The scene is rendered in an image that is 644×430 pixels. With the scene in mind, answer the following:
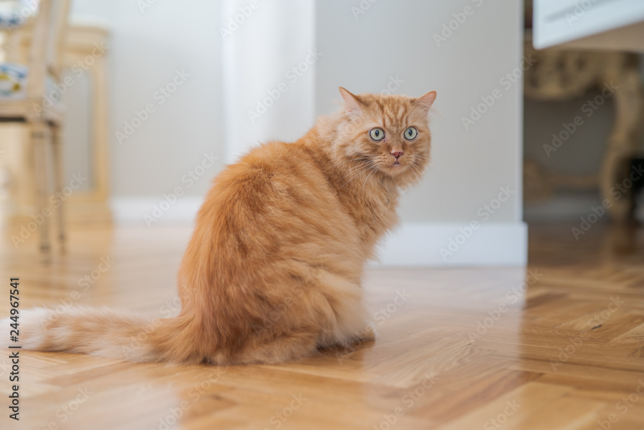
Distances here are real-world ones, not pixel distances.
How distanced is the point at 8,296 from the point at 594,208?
3899 mm

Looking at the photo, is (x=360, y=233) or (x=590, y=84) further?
(x=590, y=84)

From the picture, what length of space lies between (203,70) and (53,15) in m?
1.71

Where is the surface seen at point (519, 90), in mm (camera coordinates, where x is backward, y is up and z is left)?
(-2324, 495, -786)

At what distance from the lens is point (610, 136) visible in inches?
154

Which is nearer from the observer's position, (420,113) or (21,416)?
(21,416)

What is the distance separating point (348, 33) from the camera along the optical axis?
7.29 ft

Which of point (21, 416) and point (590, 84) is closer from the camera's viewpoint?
point (21, 416)

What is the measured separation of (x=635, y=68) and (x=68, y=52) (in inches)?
147

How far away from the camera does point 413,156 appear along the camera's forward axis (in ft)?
4.16

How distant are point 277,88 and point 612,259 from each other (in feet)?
5.08

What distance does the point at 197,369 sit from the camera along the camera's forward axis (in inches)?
40.9

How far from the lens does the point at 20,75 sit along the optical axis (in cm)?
246

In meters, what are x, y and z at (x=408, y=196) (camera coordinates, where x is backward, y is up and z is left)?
(-2.28, 0.07, -0.34)

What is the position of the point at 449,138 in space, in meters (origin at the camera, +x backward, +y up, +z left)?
(-2.29, 0.30, -0.50)

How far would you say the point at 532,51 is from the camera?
357 cm

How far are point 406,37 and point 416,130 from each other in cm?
112

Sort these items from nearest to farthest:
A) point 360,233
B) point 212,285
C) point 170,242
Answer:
point 212,285, point 360,233, point 170,242

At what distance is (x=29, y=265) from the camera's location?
2.28 metres

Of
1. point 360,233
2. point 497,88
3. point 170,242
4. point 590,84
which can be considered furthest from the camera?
point 590,84

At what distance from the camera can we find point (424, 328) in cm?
136

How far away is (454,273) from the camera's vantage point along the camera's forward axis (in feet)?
7.00

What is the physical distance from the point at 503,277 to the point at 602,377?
3.38ft
